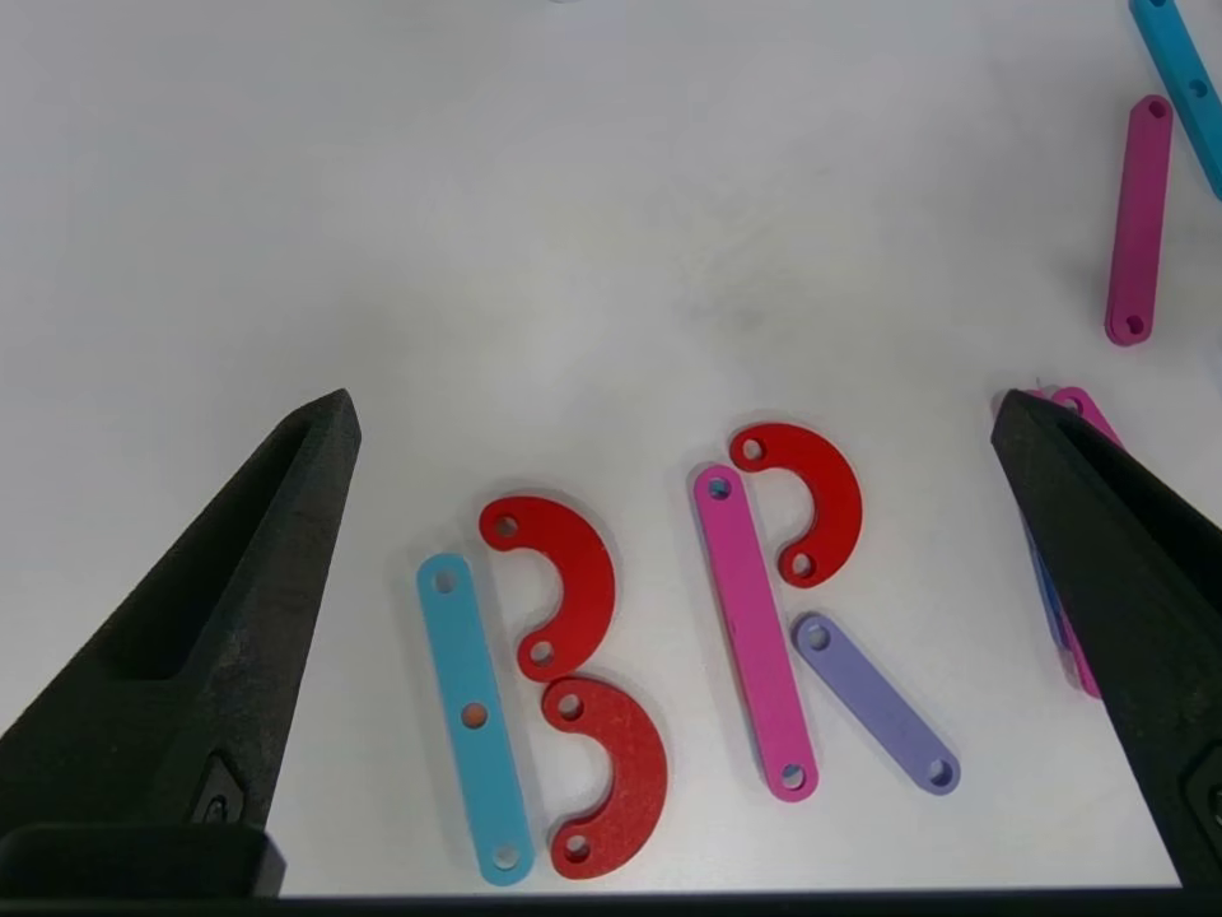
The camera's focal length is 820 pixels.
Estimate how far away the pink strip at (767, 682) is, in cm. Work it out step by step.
Actual span ~ 13.1 cm
Endpoints: (714, 467), (797, 800)
Span in the image = sqrt((797 - 714)**2 + (800 - 467)**2) = 343 px
Distance from the camera = focal length * actual span / span in the image = 820 * 13.1 / 343 = 31.3 cm
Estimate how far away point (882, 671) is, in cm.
33.1
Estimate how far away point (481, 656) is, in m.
0.302
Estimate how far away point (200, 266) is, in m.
0.331
